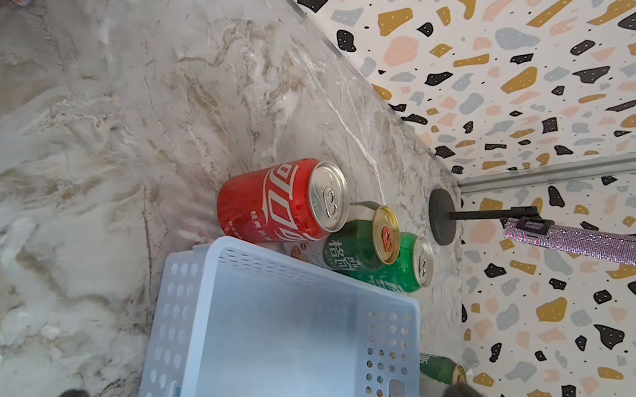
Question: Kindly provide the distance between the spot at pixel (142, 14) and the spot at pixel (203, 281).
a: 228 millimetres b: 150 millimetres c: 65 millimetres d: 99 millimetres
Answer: a

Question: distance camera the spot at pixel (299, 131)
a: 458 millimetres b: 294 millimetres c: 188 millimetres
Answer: a

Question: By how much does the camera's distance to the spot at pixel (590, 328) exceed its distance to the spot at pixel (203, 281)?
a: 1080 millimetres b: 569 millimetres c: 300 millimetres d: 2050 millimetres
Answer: b

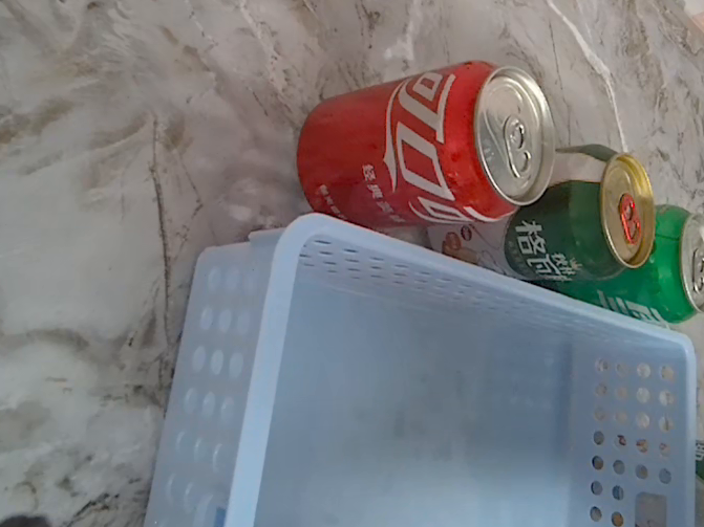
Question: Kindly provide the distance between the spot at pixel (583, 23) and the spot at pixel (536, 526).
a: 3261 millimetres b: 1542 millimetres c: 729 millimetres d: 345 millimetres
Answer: d

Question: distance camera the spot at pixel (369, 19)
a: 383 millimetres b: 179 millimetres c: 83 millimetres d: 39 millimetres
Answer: a

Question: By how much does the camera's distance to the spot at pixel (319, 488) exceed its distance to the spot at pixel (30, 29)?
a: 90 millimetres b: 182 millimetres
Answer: a

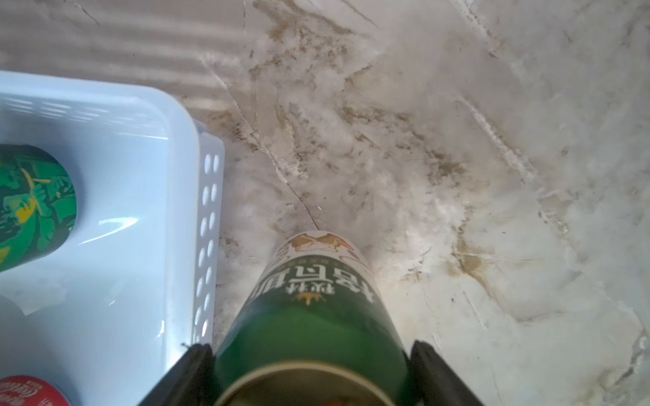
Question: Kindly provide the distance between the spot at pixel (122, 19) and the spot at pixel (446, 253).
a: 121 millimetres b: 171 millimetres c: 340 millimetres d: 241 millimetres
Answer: d

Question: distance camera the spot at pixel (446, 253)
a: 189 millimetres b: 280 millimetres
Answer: a

